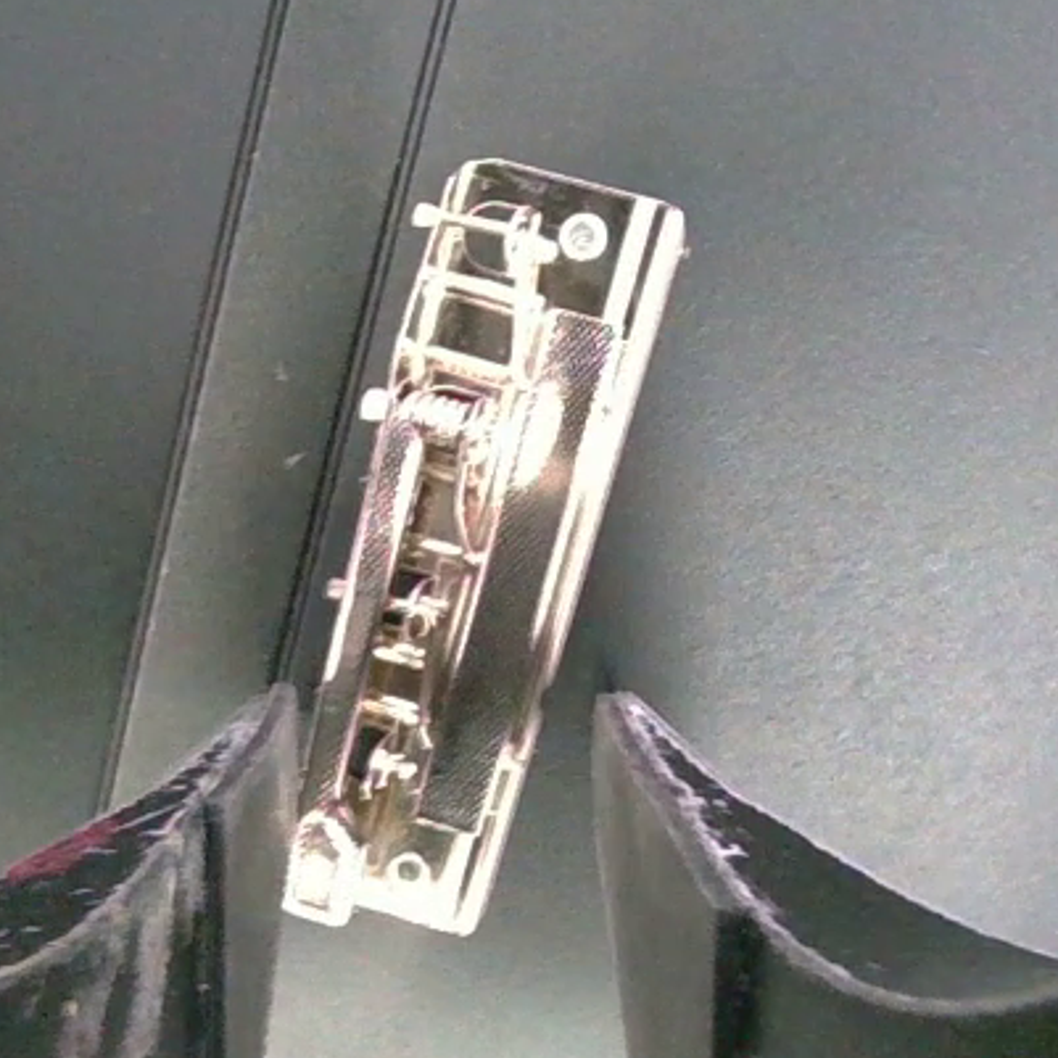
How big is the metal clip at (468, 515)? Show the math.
Real span ≈ 9.9 cm
Edge pixels: (358, 907), (564, 179)
Span in pixels = sqrt((564 - 358)^2 + (907 - 179)^2) = 757 px
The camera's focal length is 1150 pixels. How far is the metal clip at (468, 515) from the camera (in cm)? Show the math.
Distance from the camera = focal length * real span / span in pixels = 1150 * 9.9 / 757 = 15.0 cm
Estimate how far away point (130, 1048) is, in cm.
7.3
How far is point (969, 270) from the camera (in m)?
0.14
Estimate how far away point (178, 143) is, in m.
0.15
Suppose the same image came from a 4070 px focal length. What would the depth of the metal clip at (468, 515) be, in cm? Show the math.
Distance from the camera = focal length * real span / span in pixels = 4070 * 9.9 / 757 = 53.2 cm
